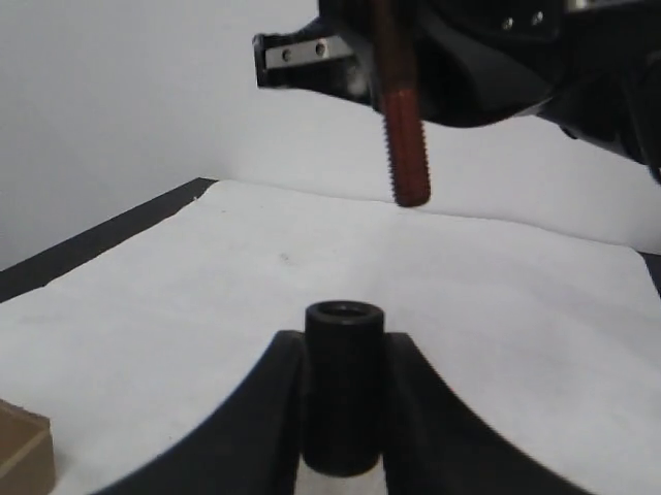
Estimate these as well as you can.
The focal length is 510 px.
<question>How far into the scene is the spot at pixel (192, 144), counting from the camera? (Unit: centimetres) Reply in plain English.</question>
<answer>Around 77.6 cm.</answer>
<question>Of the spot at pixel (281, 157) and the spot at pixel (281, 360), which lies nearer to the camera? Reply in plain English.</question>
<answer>The spot at pixel (281, 360) is the nearer one.</answer>
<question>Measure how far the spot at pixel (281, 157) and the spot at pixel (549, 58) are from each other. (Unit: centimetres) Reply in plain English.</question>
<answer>Close to 62.4 cm.</answer>
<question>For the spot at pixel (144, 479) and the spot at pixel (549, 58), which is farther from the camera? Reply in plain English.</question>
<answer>It would be the spot at pixel (549, 58).</answer>
